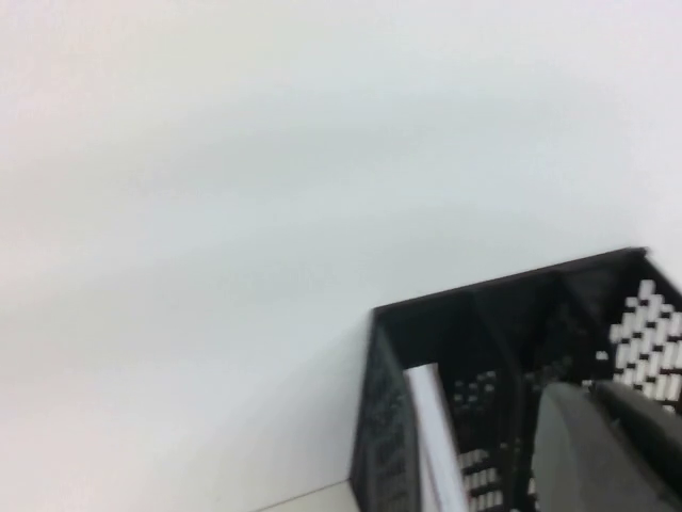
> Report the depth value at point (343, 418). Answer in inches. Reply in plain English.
The camera is separated from point (343, 418) by 23.8 in.
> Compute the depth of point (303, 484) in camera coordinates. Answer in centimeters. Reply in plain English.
From where the picture was taken, point (303, 484) is about 65.9 cm away.
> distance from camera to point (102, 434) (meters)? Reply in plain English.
Looking through the camera, point (102, 434) is about 0.482 m away.
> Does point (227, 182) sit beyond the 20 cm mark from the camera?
yes
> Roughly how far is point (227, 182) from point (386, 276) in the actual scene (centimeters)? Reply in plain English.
Point (386, 276) lies at a distance from point (227, 182) of about 16.1 cm.
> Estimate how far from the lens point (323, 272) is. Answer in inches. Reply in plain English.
The camera sees point (323, 272) at a depth of 18.0 in.
